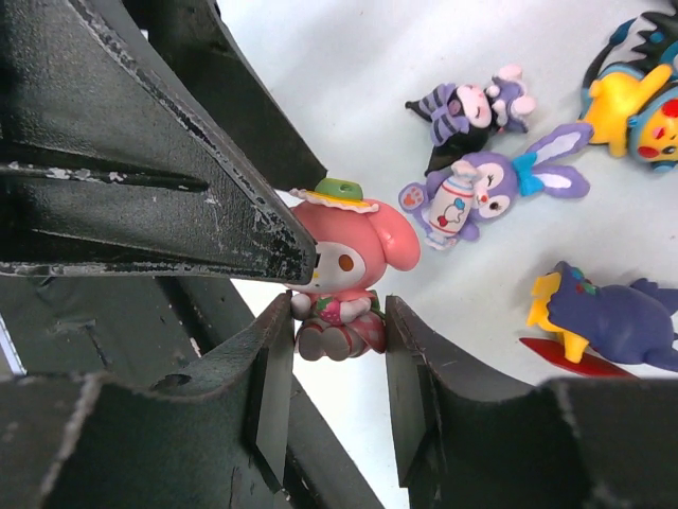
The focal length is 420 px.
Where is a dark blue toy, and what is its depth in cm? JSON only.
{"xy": [620, 320], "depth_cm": 17.3}
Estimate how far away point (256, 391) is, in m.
0.079
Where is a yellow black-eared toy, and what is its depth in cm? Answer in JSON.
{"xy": [629, 98], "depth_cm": 18.8}
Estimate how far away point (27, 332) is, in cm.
29.1
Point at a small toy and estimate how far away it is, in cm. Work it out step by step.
Pixel: (363, 235)
Edge pixels: (350, 357), (356, 184)
Size in pixels = √((356 - 350)² + (357 - 184)²) = 173 px
True size ≈ 5.6 cm
Depth = focal length × true size / size in pixels = 420 × 5.6 / 173 = 13.6 cm
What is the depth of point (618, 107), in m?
0.190
